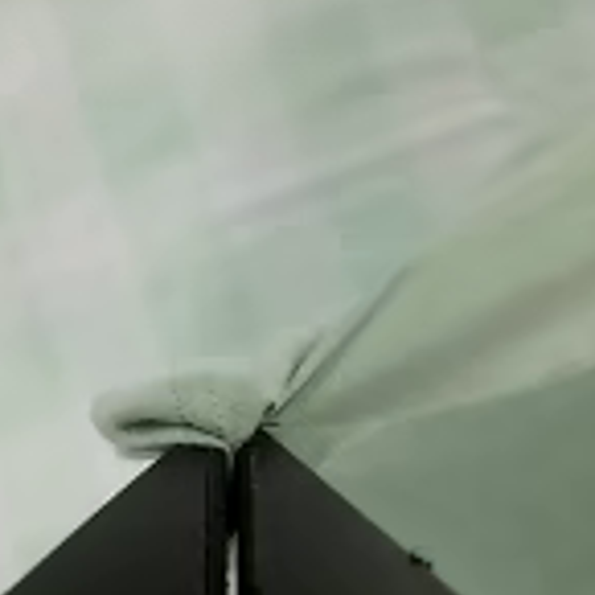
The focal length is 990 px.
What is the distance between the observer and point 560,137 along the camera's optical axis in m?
0.382

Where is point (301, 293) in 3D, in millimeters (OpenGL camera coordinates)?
(1, 2, -374)

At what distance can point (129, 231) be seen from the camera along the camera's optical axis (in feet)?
1.228

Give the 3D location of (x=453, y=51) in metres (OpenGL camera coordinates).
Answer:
(0.060, 0.095, -0.384)

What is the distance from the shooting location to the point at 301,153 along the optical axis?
0.379 meters

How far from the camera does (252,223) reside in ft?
1.233

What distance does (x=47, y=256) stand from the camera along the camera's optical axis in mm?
373

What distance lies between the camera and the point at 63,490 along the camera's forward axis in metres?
0.365

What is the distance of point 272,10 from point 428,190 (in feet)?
0.301

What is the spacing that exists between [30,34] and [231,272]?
0.120 m

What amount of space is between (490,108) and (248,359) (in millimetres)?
133

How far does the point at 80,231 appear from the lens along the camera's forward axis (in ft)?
1.226

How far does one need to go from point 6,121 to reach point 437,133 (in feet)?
0.542

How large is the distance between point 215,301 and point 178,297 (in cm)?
1.4

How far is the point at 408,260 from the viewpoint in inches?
14.80

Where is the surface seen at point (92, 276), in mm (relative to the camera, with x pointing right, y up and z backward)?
(-78, 8, -372)

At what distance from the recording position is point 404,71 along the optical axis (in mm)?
382

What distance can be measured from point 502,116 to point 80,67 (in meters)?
0.163
